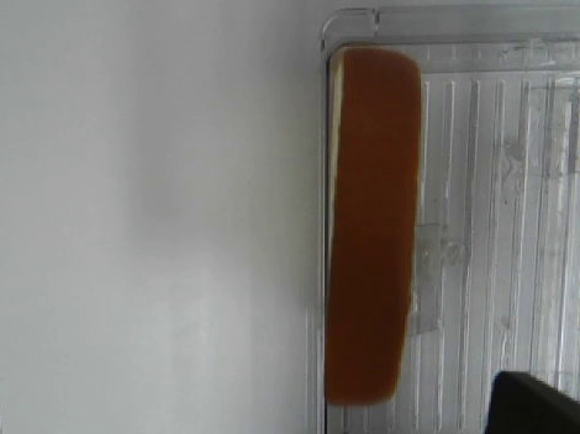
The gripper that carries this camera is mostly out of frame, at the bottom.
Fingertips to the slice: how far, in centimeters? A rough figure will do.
12 cm.
